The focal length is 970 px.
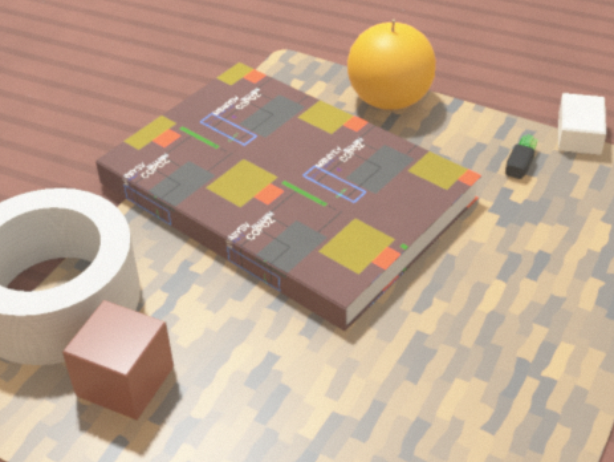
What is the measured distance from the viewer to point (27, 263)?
0.669 m

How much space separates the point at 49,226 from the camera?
2.153ft

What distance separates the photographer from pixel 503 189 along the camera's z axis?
719 millimetres

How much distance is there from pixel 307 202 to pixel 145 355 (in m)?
0.176

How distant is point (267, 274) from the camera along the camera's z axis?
0.648m

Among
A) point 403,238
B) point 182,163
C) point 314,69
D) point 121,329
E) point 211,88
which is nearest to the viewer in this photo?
point 121,329

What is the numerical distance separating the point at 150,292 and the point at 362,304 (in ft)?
0.470

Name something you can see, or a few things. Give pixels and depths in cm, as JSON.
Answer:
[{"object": "block", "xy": [581, 124], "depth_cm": 73.6}, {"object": "book", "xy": [292, 190], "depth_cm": 69.0}, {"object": "plug", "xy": [521, 157], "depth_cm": 72.5}, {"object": "cube", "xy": [120, 359], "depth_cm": 55.7}]

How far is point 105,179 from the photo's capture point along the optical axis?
0.725 meters

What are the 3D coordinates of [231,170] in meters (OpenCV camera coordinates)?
(-0.055, -0.044, 0.707)

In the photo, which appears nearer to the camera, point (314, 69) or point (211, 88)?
point (211, 88)

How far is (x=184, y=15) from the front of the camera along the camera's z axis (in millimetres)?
906

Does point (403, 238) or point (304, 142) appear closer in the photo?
point (403, 238)

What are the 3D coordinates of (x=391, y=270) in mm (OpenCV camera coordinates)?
(56, 26, 647)

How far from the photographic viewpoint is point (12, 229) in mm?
643

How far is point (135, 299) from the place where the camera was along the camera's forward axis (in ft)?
2.100

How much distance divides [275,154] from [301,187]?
1.67 inches

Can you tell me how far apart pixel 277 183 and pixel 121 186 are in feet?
0.387
